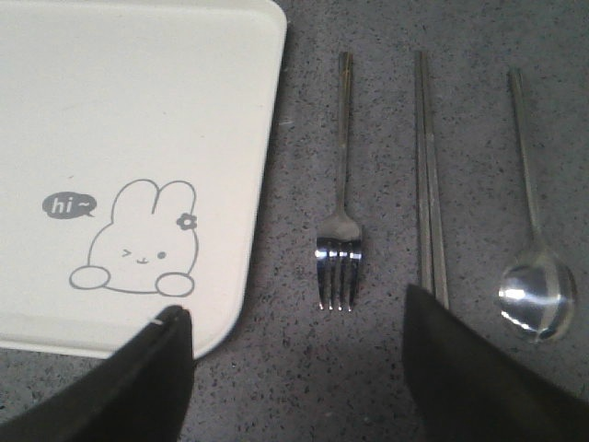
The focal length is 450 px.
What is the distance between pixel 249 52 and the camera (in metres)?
0.32

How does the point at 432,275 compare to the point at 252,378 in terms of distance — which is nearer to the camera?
the point at 252,378

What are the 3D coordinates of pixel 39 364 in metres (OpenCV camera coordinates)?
(-0.124, 0.076, 0.225)

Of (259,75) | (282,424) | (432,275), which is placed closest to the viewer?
(282,424)

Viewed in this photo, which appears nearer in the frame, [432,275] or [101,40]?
[432,275]

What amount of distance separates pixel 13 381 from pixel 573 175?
32.1cm

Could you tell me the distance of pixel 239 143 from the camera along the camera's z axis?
285 mm

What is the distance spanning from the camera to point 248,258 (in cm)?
23.6

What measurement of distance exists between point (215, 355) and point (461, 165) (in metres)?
0.18

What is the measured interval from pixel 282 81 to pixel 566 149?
18.3 cm

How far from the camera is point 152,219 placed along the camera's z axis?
0.26 m

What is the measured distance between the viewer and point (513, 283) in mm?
236

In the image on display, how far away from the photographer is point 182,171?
276 millimetres

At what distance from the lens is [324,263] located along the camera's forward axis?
0.795ft

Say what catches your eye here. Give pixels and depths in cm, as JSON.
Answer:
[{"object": "cream rectangular tray", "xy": [139, 110], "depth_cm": 30.1}, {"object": "slim silver fork", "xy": [340, 250], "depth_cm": 24.4}]

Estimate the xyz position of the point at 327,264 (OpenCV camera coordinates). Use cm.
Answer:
(1.9, 2.9, 24.2)

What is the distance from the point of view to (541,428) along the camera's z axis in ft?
0.20

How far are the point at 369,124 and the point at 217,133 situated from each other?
97mm
